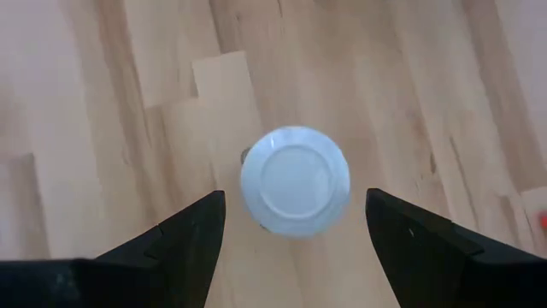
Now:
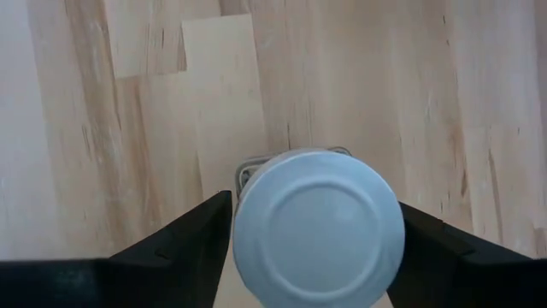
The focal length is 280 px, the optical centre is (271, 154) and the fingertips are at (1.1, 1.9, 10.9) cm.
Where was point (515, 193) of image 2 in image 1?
[478, 168]
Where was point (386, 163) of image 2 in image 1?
[365, 155]
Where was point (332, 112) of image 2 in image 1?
[315, 118]
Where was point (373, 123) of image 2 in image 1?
[349, 124]
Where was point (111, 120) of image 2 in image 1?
[143, 140]
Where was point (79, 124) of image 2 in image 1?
[119, 145]
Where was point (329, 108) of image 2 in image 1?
[312, 115]
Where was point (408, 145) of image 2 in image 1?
[381, 138]
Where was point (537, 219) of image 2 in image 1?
[500, 188]
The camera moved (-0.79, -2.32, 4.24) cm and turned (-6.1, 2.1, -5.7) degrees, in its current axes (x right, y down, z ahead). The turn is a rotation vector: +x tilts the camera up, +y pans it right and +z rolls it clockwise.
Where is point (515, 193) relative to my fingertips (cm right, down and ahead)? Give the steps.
Match in image 1: (478, 168)
Lens distortion: small
Corrected for the turn = (478, 168) rotated by (6.1, -2.1, 5.7) degrees = (461, 158)
Disparity in x = 461 - 515 = -54 px
Pixels from centre = 461 - 271 = 190 px
Depth = (focal length × move right - pixels from centre × move ahead) / disparity = (280 × (-0.79) - 190 × 4.24) / (-54) = (-221.2 - 805.6) / (-54) = -1026.8 / (-54) = 19.0 cm
Right of the camera ≈ 16.8 cm
Down from the camera ≈ 2.7 cm
Offset = (right, down, depth) - fingertips = (16.8, 2.7, 19.0) - (1.1, 1.9, 10.9) = (15.7, 0.8, 8.1) cm
Between the fingers? no
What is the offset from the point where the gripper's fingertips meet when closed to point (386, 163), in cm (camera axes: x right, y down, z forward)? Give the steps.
Match in image 1: (365, 155)
Lens distortion: small
Corrected for the turn = (365, 155) rotated by (6.1, -2.1, 5.7) degrees = (355, 134)
Disparity in x = 355 - 386 = -31 px
Pixels from centre = 355 - 271 = 84 px
Depth = (focal length × move right - pixels from centre × move ahead) / disparity = (280 × (-0.79) - 84 × 4.24) / (-31) = (-221.2 - 356.16) / (-31) = -577.36 / (-31) = 18.6 cm
Right of the camera = (x - centre x) × depth / focal length = (386 - 271) × 18.6 / 280 = 7.6 cm
Down from the camera = (y - centre y) × depth / focal length = (163 - 154) × 18.6 / 280 = 0.6 cm
Offset = (right, down, depth) - fingertips = (7.6, 0.6, 18.6) - (1.1, 1.9, 10.9) = (6.5, -1.3, 7.7) cm
Between the fingers? no
